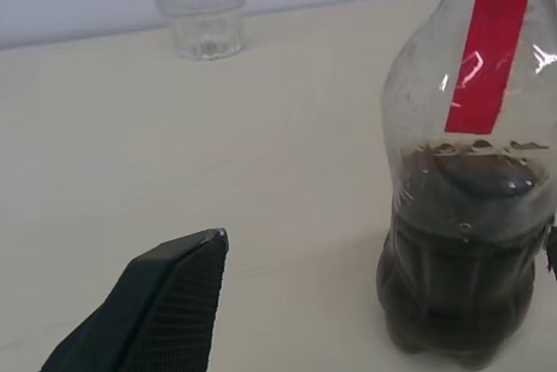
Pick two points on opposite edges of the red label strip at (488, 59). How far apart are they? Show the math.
Physical size ≈ 1.2 cm
Edge pixels: (463, 54), (512, 65)
Size in pixels = √((512 − 463)² + (65 − 54)²) = 50 px
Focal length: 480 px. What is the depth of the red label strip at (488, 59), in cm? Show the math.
Depth = focal length × physical size / size in pixels = 480 × 1.2 / 50 = 11.5 cm
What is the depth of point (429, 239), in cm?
15.3
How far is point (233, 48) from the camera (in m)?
0.429
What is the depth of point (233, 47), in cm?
42.8
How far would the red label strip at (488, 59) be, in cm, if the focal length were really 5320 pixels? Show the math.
Depth = focal length × physical size / size in pixels = 5320 × 1.2 / 50 = 127.7 cm
